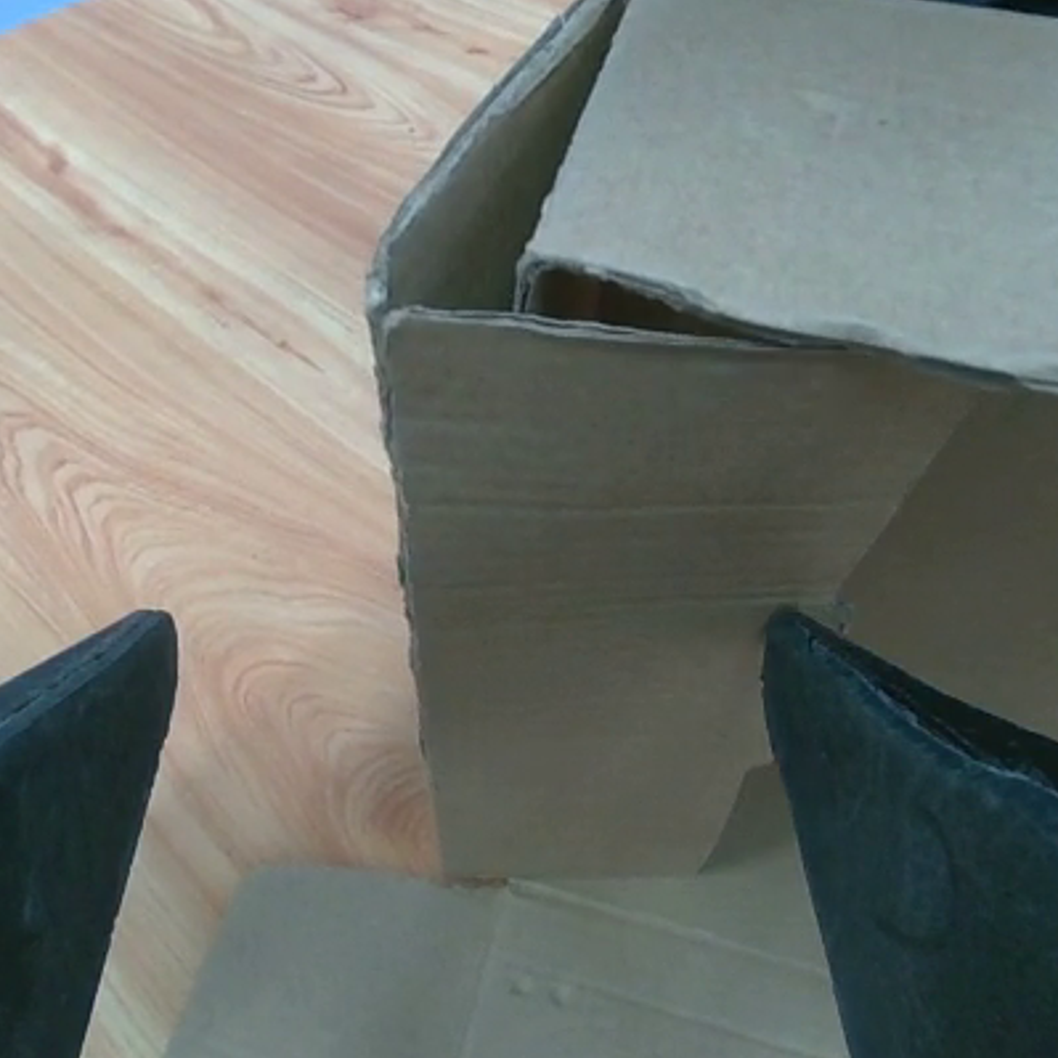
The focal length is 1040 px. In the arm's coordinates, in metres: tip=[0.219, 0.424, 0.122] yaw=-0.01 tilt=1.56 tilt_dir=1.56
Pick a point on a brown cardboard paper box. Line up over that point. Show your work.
Brown cardboard paper box: at (902, 319)
Where the gripper would land: (430, 635)
Error right in the image ~ 0.045 m
Error up in the image ~ -0.009 m (measured parallel to the ground, though from here the point appears above the landing spot)
Image right, in the arm's axes = (cos(yaw), sin(yaw)) = (cos(-0.01), sin(-0.01)) = (1.000, -0.010)
Image up, in the arm's axes = (-sin(yaw), cos(yaw)) = (0.010, 1.000)
Move = error right * image right + error up * image up = 0.045 * (1.000, -0.010) + (-0.009) * (0.010, 1.000) = (0.045, -0.009) m
New position = tip + move = (0.219, 0.424) + (0.045, -0.009) = (0.264, 0.415) m
Length of the move = sqrt(0.045**2 + (-0.009)**2) = 0.046 m
Lined up to begin with (within 0.02 m)? 0.046 >= 0.02, so no
